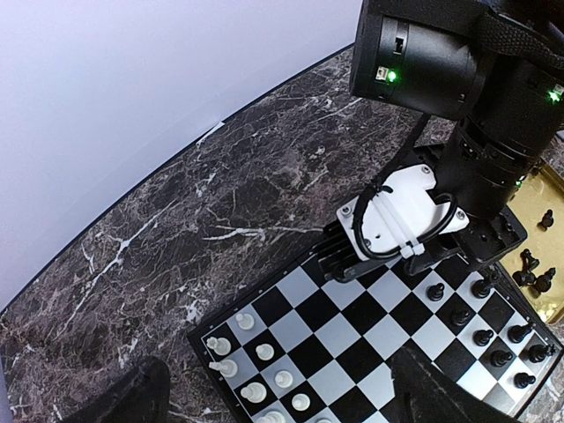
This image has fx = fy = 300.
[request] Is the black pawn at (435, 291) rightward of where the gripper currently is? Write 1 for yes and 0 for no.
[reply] 1
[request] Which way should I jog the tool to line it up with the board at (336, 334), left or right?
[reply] Right, I think.
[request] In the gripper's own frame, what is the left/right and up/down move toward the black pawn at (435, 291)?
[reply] Shift 14.7cm right and 8.1cm down.
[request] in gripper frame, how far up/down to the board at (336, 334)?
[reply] Move 12.0cm down.
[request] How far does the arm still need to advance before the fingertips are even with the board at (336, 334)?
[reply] 12.9cm more.
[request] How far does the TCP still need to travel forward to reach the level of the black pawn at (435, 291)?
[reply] Looks like 13.6cm.
